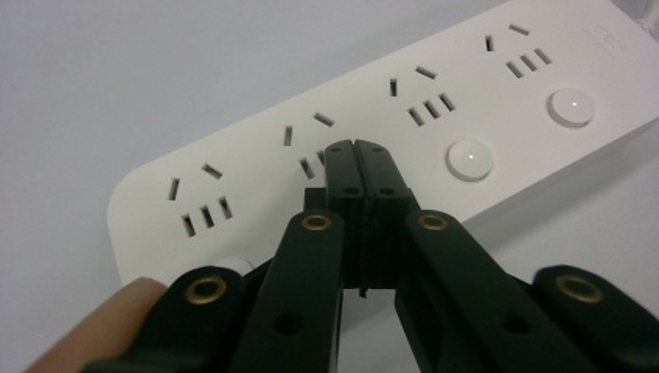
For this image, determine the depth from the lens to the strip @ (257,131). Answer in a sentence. Its depth is about 11.9 centimeters.
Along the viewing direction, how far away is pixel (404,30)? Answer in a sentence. I'd say 17.4 centimeters.
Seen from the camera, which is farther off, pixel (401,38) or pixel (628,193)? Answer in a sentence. Pixel (401,38) is the farther one.
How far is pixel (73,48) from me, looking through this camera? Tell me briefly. Somewhere near 18.3 centimeters.
